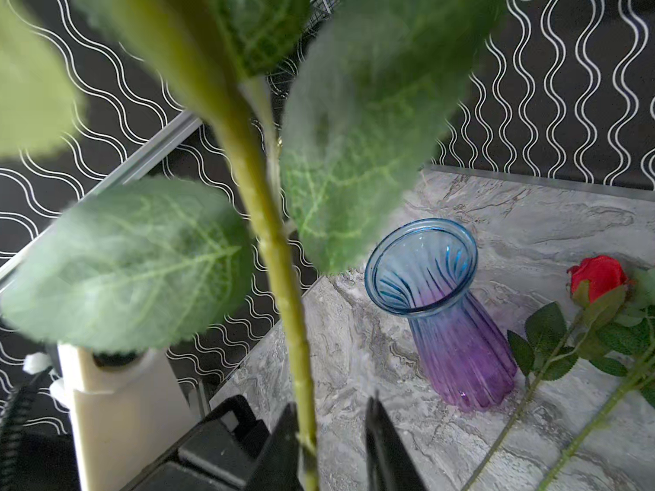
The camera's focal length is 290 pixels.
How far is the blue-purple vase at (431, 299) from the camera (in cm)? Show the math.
Physical size ≈ 22.2 cm
Opposite edges: (407, 224), (468, 411)
Apparent size = √((468 − 407)² + (411 − 224)²) = 197 px
Depth = focal length × physical size / apparent size = 290 × 22.2 / 197 = 32.7 cm
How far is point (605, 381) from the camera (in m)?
0.309
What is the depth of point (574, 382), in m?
0.322
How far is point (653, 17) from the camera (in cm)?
32.2
